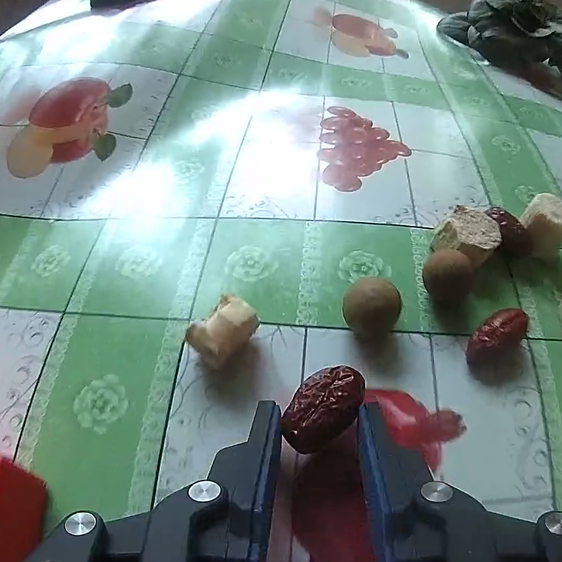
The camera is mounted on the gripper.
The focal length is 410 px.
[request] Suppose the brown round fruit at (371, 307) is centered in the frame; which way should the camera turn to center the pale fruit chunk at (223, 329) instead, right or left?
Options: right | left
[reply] left
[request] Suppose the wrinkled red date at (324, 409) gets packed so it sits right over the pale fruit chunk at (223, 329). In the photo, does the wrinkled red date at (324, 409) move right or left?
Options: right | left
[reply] left
